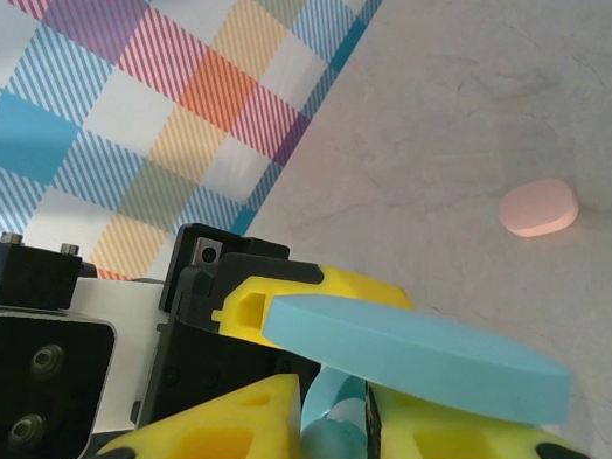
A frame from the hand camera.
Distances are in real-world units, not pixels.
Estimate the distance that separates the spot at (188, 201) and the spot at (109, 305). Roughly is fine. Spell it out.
Five hundred fifty-eight millimetres

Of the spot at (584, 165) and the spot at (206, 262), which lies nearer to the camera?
The spot at (206, 262)

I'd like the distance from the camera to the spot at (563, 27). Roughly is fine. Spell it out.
Four hundred twenty-six millimetres

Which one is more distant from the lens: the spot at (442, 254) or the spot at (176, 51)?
The spot at (176, 51)

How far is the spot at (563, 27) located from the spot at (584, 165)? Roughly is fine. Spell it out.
One hundred fifty-four millimetres

